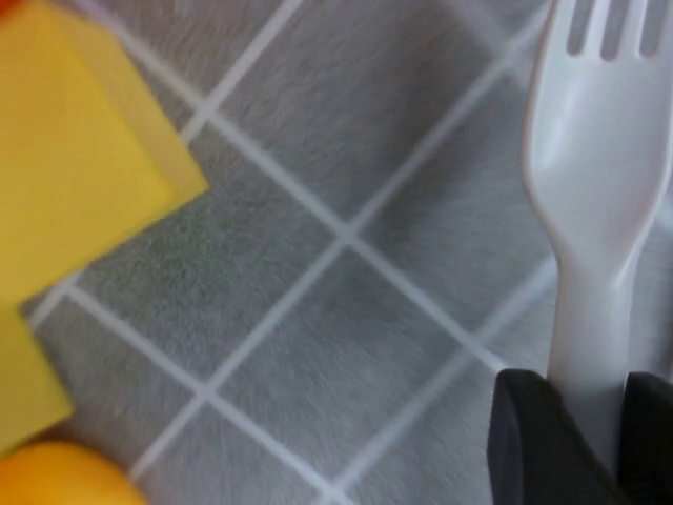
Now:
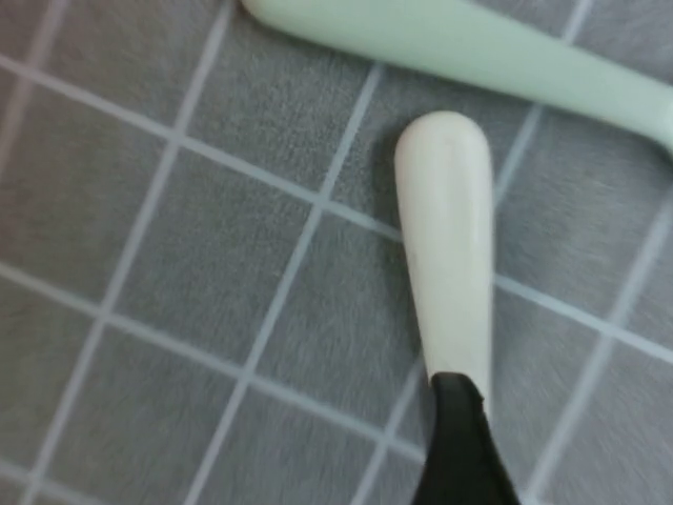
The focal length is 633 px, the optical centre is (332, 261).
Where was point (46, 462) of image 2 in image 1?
[229, 385]
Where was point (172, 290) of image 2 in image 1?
[431, 240]
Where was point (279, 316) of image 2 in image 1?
[534, 300]
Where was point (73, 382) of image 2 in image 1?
[288, 307]
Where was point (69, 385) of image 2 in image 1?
[283, 309]
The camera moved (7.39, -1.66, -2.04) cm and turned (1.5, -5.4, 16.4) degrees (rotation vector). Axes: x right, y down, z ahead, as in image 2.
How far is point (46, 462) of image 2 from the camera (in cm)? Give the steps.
Match in image 1: (229, 385)
Lens distortion: small
With the camera's turn undone = (229, 385) rotated by (-1.5, 5.4, -16.4) degrees = (330, 417)
Disparity in x = 330 - 46 = 284 px
Pixels from centre = 330 - 332 = -2 px
Depth = (focal length * move right - pixels from centre * move ahead) / disparity = (633 * 7.39 - (-2) * (-2.04)) / 284 = (4677.87 - 4.08) / 284 = 4673.79 / 284 = 16.5 cm
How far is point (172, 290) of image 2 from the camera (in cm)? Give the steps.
Match in image 1: (431, 240)
Lens distortion: small
With the camera's turn undone = (431, 240) rotated by (-1.5, 5.4, -16.4) degrees = (484, 220)
Disparity in x = 484 - 172 = 312 px
Pixels from centre = 484 - 332 = 152 px
Depth = (focal length * move right - pixels from centre * move ahead) / disparity = (633 * 7.39 - 152 * (-2.04)) / 312 = (4677.87 - (-310.08)) / 312 = 4987.95 / 312 = 16.0 cm
